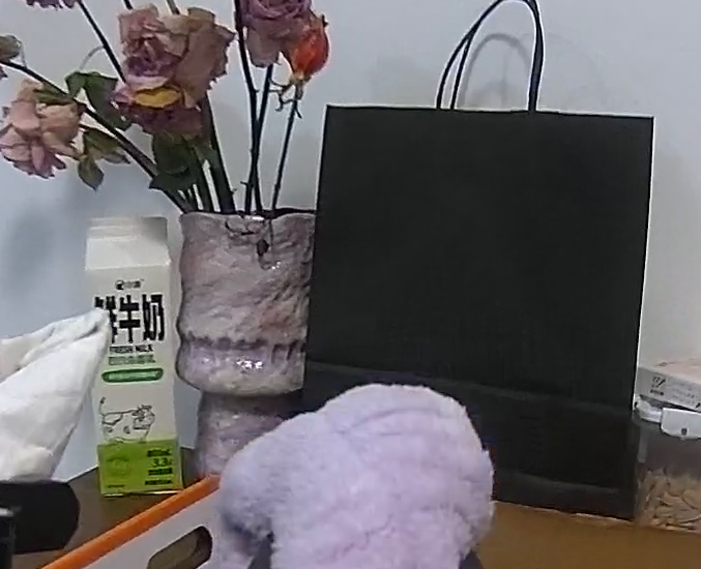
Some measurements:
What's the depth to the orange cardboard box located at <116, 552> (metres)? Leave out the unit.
0.396
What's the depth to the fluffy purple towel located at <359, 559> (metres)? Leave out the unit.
0.111
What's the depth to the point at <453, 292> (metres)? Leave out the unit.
0.556
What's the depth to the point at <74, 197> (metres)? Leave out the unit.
0.824
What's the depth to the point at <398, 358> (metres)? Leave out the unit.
0.577
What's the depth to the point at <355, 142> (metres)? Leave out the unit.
0.580
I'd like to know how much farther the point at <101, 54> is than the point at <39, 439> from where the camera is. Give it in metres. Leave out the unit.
0.599
